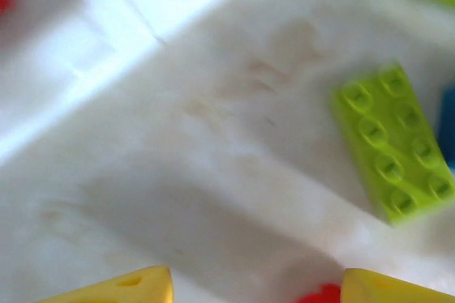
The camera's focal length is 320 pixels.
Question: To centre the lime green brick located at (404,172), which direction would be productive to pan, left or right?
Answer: right

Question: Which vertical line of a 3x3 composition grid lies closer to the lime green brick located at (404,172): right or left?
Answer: right

